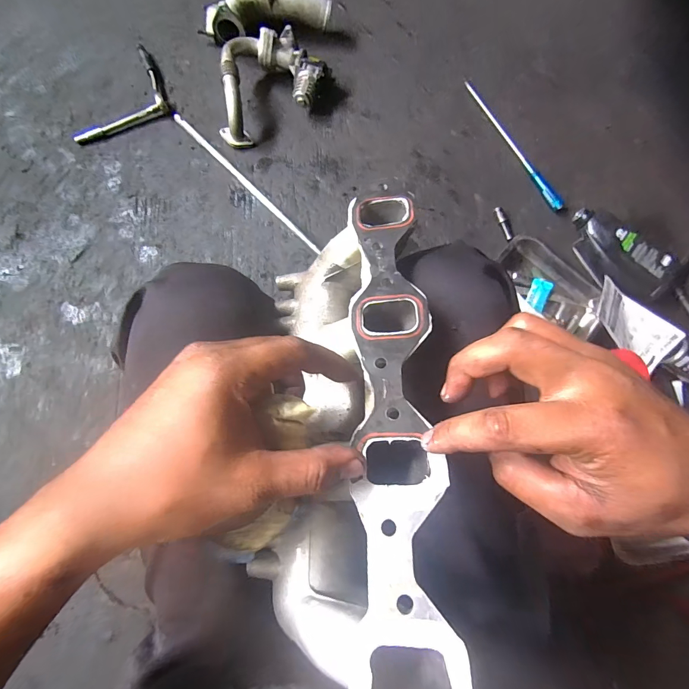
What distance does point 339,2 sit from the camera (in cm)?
95.9

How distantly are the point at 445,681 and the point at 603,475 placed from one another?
129 millimetres

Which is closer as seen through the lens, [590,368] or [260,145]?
[590,368]

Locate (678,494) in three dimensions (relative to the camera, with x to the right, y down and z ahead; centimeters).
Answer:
(15.6, 7.1, 17.4)

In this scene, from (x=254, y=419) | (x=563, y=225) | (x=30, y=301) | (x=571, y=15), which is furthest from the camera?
(x=571, y=15)

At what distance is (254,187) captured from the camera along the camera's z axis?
0.815 meters

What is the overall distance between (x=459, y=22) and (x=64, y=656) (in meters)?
1.621

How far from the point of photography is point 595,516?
187mm

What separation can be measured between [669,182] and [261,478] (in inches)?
48.53

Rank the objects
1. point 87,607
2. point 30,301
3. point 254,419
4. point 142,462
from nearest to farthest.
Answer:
point 142,462
point 254,419
point 87,607
point 30,301

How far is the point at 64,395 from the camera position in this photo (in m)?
0.703

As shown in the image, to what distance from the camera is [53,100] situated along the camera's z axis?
84.5 centimetres

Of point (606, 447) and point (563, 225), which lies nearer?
point (606, 447)

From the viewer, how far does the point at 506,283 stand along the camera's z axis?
339mm

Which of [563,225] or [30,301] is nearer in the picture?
[30,301]

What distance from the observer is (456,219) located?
2.780 ft

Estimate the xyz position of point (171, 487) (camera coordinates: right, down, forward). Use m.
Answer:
(-0.082, 0.068, 0.169)

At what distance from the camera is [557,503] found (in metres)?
0.195

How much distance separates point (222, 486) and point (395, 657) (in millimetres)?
128

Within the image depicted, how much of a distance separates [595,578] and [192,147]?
1.232 m

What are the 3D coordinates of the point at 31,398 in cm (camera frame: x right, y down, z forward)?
(-62.5, 10.8, 70.3)

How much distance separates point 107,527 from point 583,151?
1098 millimetres

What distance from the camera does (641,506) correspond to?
0.582 ft
